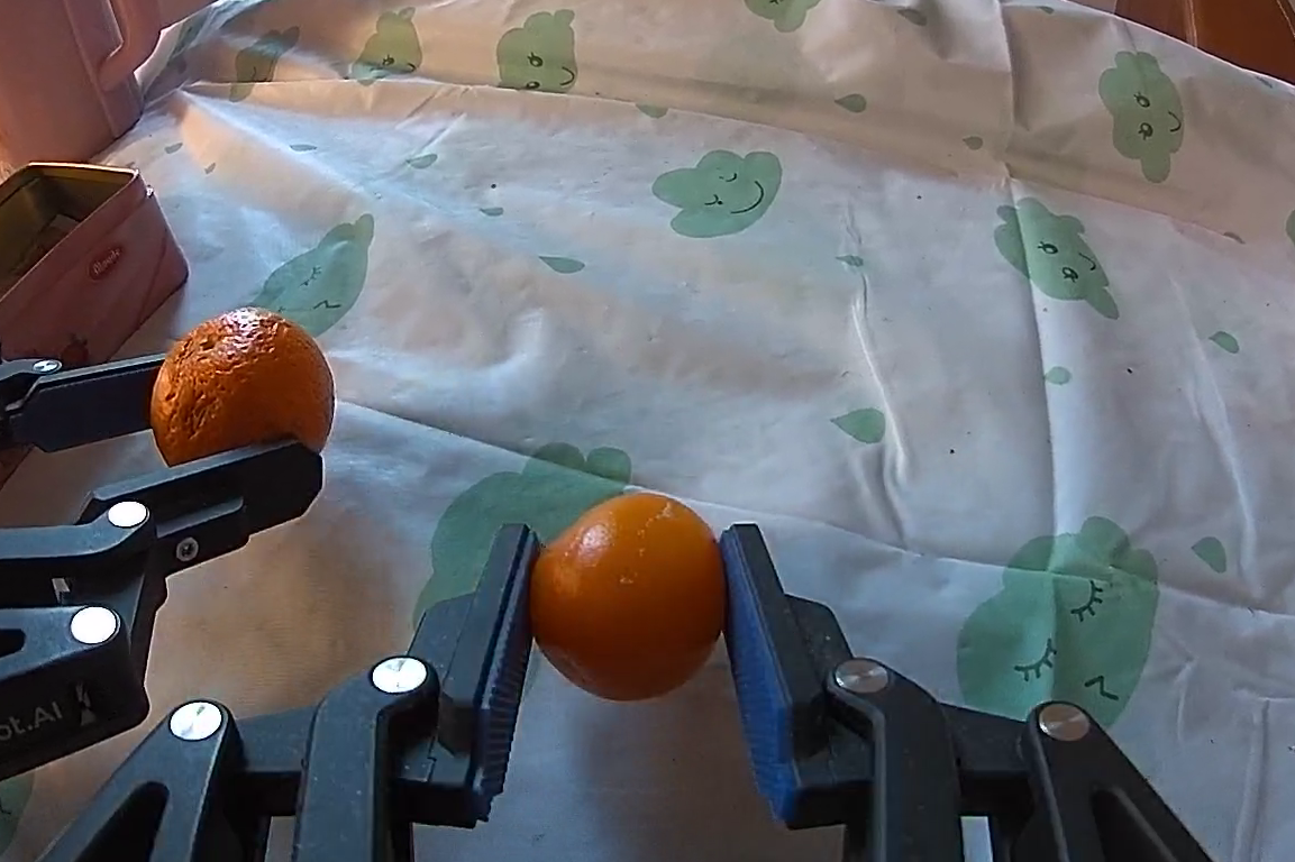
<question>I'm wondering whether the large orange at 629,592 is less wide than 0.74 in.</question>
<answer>No</answer>
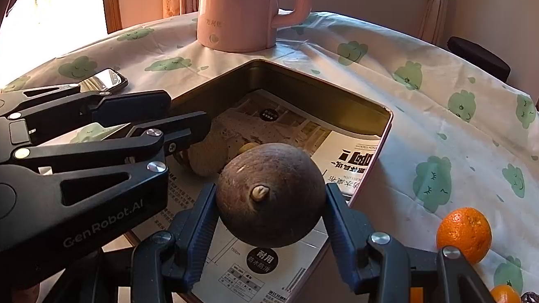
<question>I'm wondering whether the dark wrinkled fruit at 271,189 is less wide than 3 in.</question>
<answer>Yes</answer>
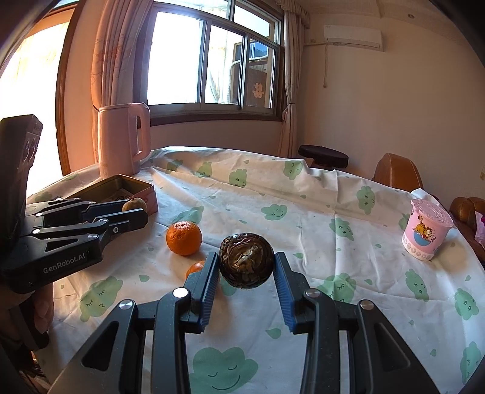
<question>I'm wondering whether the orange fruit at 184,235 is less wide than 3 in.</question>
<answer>Yes</answer>
